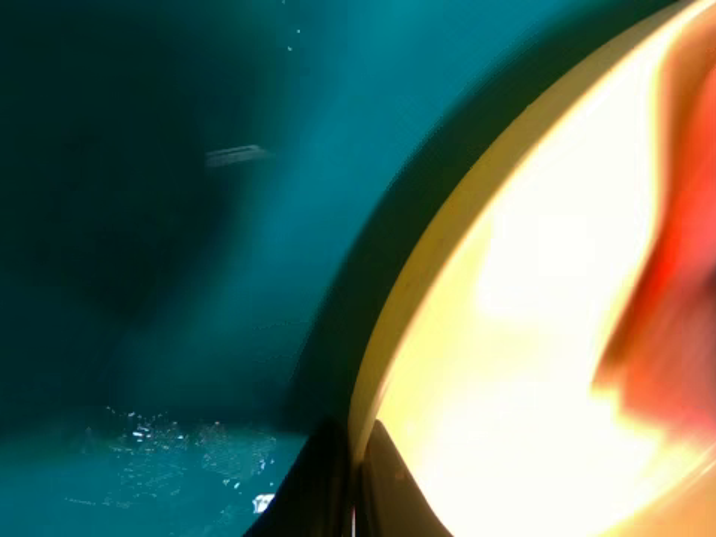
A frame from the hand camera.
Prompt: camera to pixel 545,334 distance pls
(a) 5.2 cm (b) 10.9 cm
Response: b

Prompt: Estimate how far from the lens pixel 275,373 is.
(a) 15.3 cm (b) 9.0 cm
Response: b

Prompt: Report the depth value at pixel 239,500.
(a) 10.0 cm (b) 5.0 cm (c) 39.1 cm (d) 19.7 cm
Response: a

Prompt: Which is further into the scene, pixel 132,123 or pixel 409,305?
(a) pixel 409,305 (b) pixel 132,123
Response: a

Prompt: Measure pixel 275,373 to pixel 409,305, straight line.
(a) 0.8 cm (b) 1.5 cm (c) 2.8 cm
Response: c

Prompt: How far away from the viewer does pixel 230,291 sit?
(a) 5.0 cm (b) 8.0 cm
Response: b

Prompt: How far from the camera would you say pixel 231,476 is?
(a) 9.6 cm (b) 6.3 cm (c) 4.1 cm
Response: a

